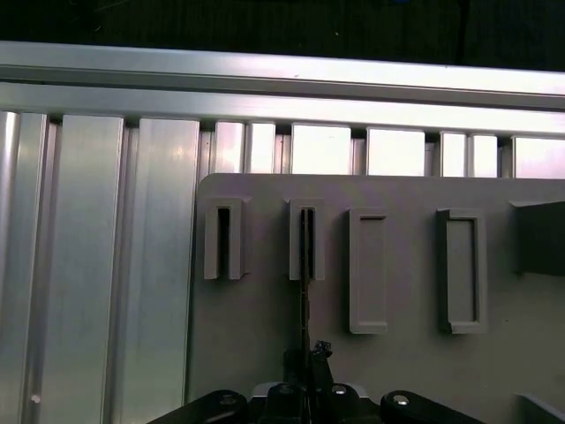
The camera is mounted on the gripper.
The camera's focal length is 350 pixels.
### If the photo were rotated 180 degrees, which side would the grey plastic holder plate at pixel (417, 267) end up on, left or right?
left

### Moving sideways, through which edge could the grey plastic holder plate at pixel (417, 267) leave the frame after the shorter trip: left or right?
right

